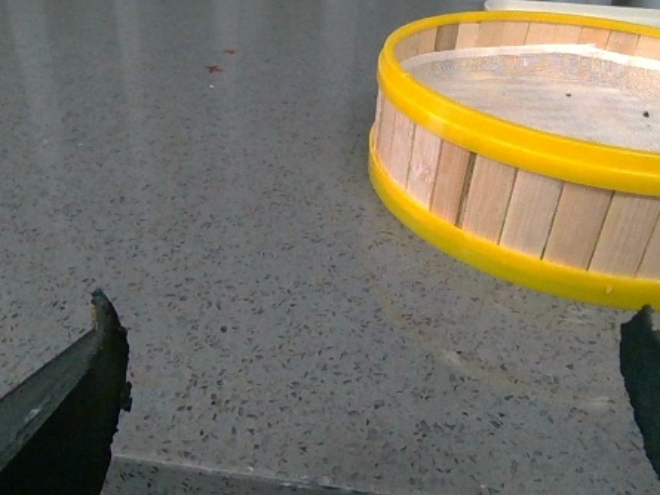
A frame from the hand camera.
Which of these two is further from the camera: the spot at (604, 0), the spot at (134, 104)? Tell me briefly.
The spot at (604, 0) is farther.
Which of these two is further from the camera: the spot at (208, 279), the spot at (546, 492)? Tell me briefly.
The spot at (208, 279) is farther.
Which of these two is further from the camera: the spot at (73, 65), the spot at (390, 236)? Tell me briefly.
The spot at (73, 65) is farther.
Based on this photo, what's the distance between the spot at (604, 0) and the spot at (390, 236)? Tell me briefly.
About 62.6 centimetres apart.
Find the distance between the spot at (279, 6) and the camera. Tell me briefly.
65.0 centimetres, roughly.
